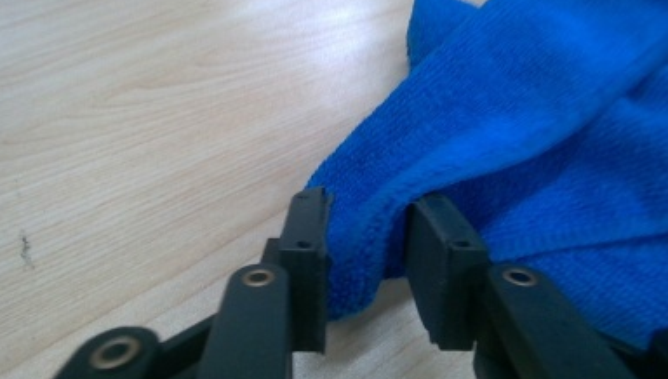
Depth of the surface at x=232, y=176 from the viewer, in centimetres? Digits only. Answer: 15.4
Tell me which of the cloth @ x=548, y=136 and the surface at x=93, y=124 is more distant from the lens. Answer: surface at x=93, y=124
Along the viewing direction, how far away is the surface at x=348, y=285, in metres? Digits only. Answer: 0.094
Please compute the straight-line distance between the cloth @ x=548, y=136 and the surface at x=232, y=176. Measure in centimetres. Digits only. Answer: 11.2
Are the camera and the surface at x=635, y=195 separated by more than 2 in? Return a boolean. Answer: True
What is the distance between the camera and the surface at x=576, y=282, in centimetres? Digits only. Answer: 9.3
